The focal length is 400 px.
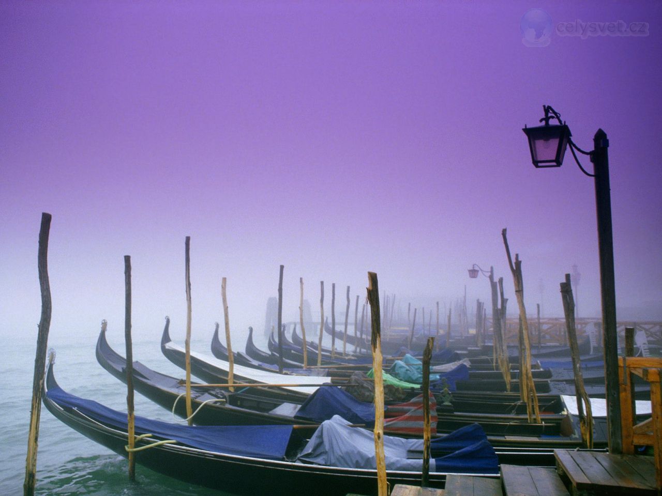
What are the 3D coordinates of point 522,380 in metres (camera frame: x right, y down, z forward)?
(2.89, 2.00, 6.05)

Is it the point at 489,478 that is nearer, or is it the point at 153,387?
the point at 489,478

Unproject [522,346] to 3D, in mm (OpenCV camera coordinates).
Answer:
(3022, 1554, 6320)

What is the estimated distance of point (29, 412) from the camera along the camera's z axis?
9.67 m

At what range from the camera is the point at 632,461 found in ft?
7.53

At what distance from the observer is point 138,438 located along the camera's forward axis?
4363 mm

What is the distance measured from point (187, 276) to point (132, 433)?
96.5 inches

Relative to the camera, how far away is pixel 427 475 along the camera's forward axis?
3178 millimetres

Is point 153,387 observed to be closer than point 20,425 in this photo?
Yes

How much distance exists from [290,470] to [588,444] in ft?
9.17

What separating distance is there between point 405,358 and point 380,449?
5.60 m

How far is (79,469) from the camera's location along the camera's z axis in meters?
5.55

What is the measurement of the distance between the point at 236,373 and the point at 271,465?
4078mm

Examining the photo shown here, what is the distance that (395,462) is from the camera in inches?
135

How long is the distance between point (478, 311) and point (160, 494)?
16.3 m

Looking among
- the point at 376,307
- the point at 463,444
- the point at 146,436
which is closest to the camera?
the point at 376,307

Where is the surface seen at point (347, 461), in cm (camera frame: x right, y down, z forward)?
(15, 192, 360)

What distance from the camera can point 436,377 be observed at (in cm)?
734

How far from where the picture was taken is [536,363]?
999 centimetres

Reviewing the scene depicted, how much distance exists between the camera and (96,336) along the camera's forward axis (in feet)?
144

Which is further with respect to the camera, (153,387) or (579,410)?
(153,387)

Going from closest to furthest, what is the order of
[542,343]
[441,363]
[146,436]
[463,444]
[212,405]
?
[463,444]
[146,436]
[212,405]
[441,363]
[542,343]

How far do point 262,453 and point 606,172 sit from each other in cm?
376
